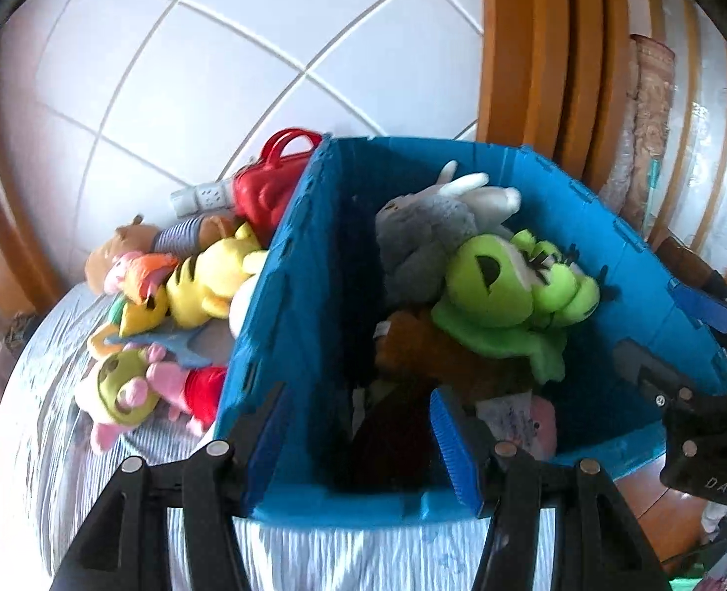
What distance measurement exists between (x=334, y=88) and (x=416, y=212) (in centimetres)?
50.0

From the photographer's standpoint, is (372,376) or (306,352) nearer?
(306,352)

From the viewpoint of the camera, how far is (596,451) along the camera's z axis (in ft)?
0.348

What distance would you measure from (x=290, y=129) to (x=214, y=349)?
0.496m

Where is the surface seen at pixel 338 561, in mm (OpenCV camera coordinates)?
(-29, 324, 266)

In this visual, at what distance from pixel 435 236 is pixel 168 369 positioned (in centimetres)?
41.0

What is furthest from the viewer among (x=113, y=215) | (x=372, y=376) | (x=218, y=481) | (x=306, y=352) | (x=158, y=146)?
(x=113, y=215)

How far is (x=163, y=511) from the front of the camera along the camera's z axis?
0.181ft

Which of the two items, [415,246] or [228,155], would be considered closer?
[415,246]

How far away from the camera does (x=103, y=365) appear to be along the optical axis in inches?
13.74

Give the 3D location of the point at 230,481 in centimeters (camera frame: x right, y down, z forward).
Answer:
(-3.5, 4.9, 6.4)

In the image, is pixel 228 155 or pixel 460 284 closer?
pixel 460 284

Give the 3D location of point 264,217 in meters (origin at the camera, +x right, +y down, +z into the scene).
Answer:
(-0.202, -0.162, 0.592)

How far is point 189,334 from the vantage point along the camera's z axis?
0.522 metres

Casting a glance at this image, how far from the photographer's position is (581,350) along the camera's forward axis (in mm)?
338

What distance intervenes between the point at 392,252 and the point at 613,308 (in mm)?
298

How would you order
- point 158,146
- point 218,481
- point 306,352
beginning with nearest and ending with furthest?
point 218,481
point 306,352
point 158,146

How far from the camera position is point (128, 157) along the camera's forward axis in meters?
0.585

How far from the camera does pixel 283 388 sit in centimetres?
11.0

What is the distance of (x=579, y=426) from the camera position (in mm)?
311

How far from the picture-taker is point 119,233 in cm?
55.3

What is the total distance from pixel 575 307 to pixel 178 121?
88.8 cm

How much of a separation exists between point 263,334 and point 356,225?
1.223 ft
